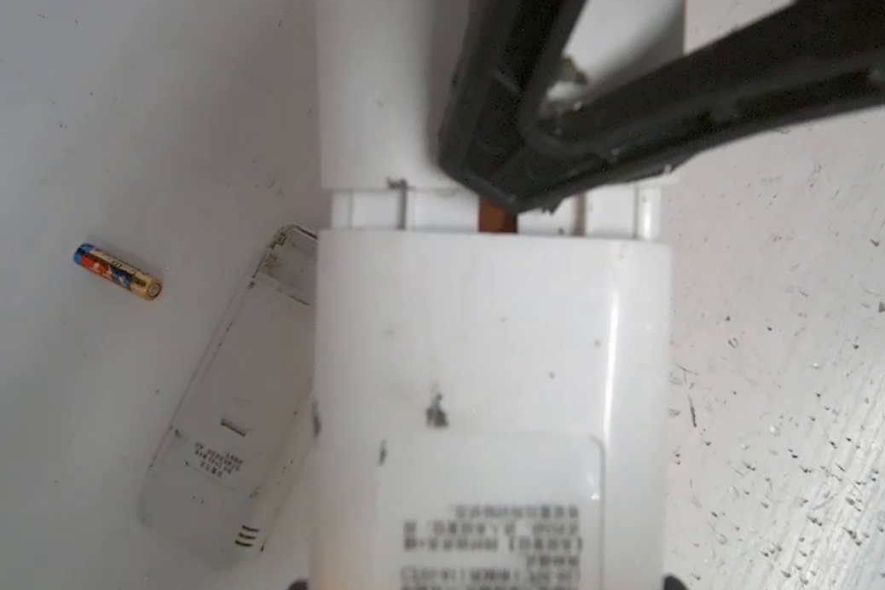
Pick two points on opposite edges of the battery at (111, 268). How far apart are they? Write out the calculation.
True size ~ 4.5 cm
Edges: (77, 250), (159, 293)
Apparent size = sqrt((159 - 77)**2 + (293 - 250)**2) = 93 px
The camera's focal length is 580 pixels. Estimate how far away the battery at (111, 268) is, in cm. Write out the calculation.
Depth = focal length * true size / apparent size = 580 * 4.5 / 93 = 28.1 cm
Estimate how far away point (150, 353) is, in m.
0.26
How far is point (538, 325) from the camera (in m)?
0.08
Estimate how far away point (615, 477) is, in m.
0.08
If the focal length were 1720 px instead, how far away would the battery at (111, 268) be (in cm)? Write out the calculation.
Depth = focal length * true size / apparent size = 1720 * 4.5 / 93 = 83.2 cm
